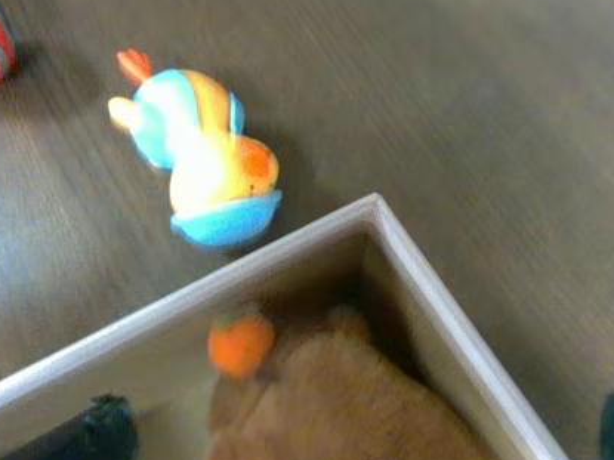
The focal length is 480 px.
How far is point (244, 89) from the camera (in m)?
0.309
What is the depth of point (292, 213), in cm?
27.6
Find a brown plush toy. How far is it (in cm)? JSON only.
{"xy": [341, 442], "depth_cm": 15.3}
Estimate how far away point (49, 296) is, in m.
0.244
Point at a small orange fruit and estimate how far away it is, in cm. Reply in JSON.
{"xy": [243, 332], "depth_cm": 16.9}
